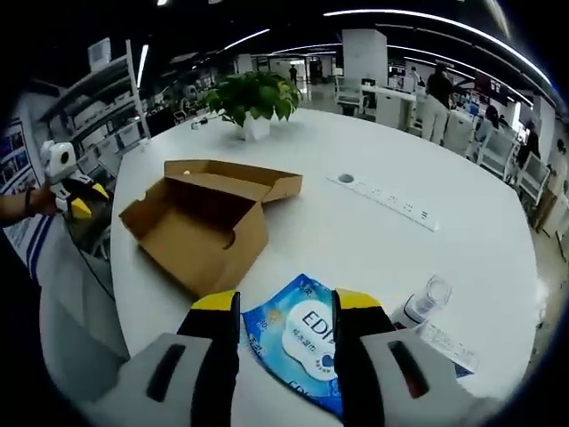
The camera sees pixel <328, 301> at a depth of 199 millimeters.
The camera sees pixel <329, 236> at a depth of 318 millimeters.
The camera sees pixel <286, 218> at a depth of 364 millimeters.
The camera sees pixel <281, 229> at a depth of 343 millimeters.
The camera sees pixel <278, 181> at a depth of 271 millimeters.
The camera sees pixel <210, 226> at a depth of 359 millimeters.
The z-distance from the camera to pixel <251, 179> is 444 millimeters.
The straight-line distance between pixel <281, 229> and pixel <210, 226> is 146 millimeters.
